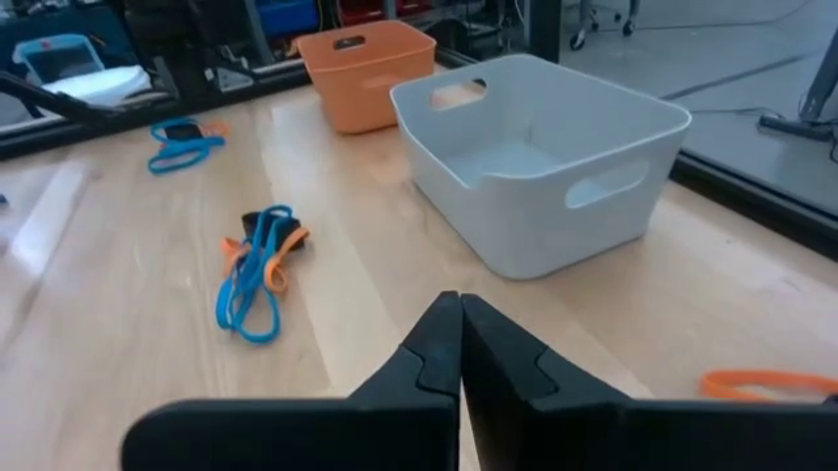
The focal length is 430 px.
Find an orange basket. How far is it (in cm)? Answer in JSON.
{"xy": [390, 45], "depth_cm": 61.2}
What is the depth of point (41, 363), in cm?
26.6
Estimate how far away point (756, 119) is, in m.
2.232
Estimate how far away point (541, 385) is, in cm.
6.2
